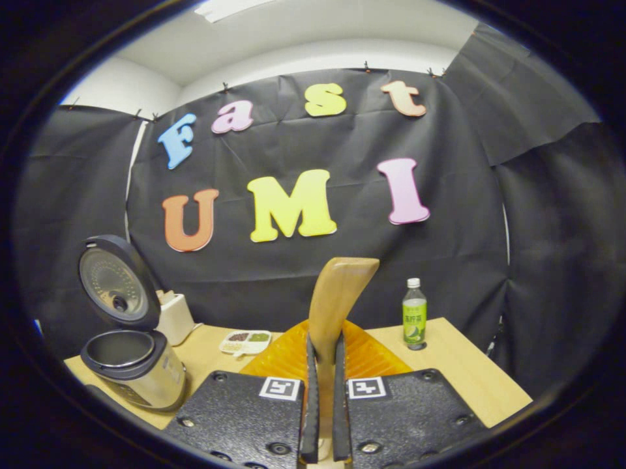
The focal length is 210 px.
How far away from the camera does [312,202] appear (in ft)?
2.866

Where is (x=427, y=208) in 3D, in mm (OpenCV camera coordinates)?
(472, -127, 775)

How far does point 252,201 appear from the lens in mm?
882

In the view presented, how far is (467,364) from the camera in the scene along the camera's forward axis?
0.952 ft

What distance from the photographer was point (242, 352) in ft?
1.721

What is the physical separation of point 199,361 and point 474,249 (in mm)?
1120

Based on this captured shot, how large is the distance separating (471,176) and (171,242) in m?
1.431

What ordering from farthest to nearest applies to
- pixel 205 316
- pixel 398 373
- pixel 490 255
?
1. pixel 205 316
2. pixel 490 255
3. pixel 398 373

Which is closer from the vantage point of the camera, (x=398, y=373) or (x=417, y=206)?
(x=398, y=373)

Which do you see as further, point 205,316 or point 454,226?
point 205,316

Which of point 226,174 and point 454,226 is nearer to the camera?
point 454,226

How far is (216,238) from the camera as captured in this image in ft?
2.824

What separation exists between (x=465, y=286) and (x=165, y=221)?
4.673 ft

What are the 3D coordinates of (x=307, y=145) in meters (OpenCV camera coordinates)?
(-0.029, -0.465, 0.892)

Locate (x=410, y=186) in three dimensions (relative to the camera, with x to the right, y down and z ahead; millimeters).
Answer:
(407, -231, 797)

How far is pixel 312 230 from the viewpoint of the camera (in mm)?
861

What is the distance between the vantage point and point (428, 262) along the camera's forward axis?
0.761 meters

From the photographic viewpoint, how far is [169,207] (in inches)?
33.74

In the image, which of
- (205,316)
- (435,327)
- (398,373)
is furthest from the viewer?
(205,316)

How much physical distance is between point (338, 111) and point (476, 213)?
85.5cm

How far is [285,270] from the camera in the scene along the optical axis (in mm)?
856

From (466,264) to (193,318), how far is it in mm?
1285

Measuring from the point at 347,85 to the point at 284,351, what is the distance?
4.294ft
